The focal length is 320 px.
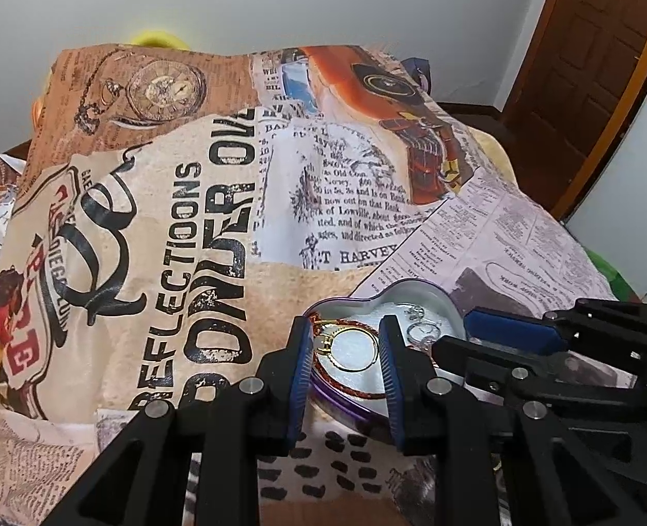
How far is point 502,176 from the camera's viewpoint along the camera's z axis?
0.372 metres

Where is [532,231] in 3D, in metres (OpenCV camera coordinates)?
(0.215, -0.030, 0.274)

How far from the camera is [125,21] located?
2.426 ft

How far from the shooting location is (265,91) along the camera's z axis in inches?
19.98

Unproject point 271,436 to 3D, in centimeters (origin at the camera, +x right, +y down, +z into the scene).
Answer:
(-1.3, 4.2, 6.8)

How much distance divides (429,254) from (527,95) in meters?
1.989

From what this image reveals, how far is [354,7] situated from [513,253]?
1337 mm

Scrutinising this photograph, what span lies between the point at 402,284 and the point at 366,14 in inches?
55.65

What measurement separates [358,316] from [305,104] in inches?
15.84

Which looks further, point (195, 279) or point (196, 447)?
point (195, 279)

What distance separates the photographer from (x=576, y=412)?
0.246ft

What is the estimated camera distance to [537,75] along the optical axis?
1343 millimetres

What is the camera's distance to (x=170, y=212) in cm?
22.9

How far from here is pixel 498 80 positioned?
1603 millimetres

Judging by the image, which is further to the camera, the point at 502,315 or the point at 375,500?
the point at 502,315

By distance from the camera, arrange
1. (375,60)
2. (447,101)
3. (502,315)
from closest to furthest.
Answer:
(502,315), (375,60), (447,101)

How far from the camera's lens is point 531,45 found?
1.286m

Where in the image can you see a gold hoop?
[353, 350]
